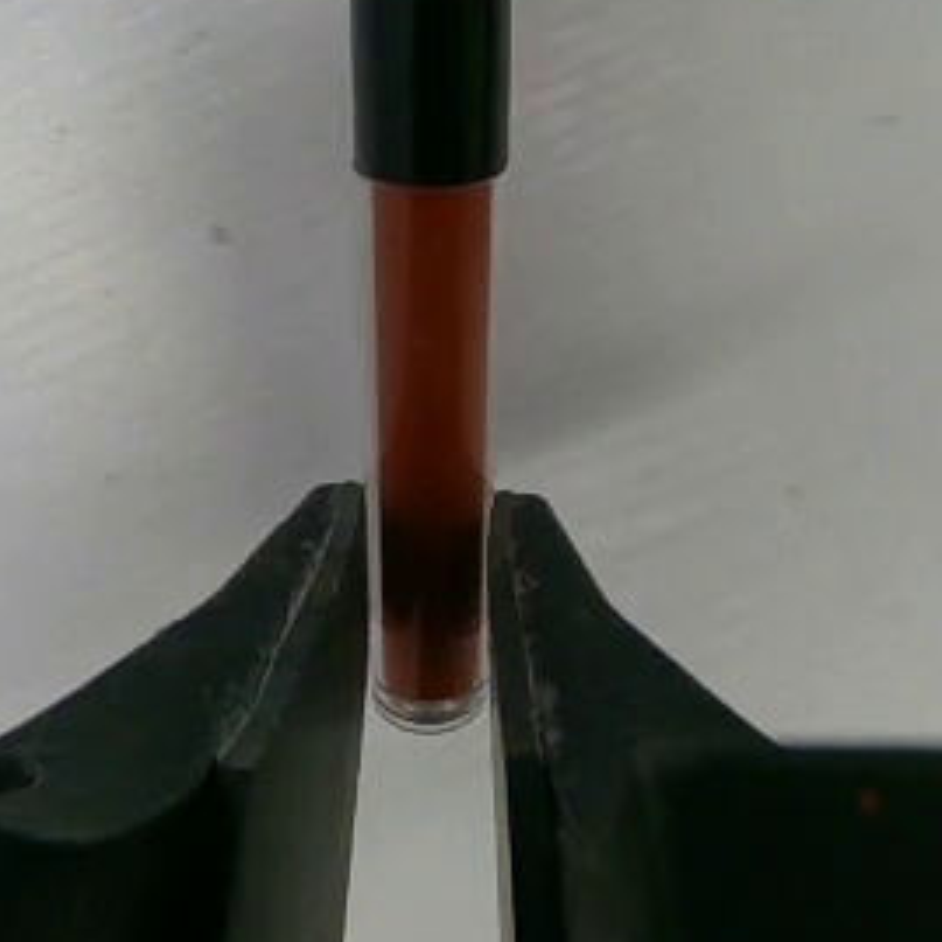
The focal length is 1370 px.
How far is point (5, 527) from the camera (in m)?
0.17
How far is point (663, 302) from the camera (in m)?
0.17
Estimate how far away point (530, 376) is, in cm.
17.4
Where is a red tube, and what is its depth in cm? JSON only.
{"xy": [428, 323], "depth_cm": 12.4}
